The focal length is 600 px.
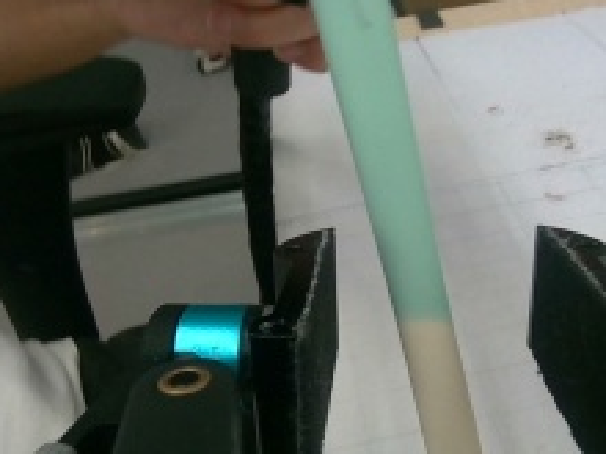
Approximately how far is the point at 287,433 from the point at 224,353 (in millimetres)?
13

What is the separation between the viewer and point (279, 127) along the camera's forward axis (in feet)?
1.349

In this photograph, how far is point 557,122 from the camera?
35.7 cm

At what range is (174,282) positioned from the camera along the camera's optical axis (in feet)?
4.286

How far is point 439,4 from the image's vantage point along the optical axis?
5.977 ft

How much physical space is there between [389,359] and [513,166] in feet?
0.490

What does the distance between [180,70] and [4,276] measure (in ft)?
5.997

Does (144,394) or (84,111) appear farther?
(84,111)

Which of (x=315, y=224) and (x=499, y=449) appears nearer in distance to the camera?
(x=499, y=449)

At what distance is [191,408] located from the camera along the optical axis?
2.58 inches

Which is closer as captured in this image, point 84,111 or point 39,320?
point 84,111

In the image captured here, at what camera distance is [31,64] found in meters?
0.335

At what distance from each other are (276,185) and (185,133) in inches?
59.73

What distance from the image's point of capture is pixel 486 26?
48.2cm

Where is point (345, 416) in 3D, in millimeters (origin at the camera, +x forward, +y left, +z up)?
(228, -17, -73)

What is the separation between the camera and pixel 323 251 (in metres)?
0.105

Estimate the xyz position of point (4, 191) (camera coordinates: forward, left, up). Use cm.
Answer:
(42.5, 19.7, 2.3)

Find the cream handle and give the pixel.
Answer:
(453, 408)
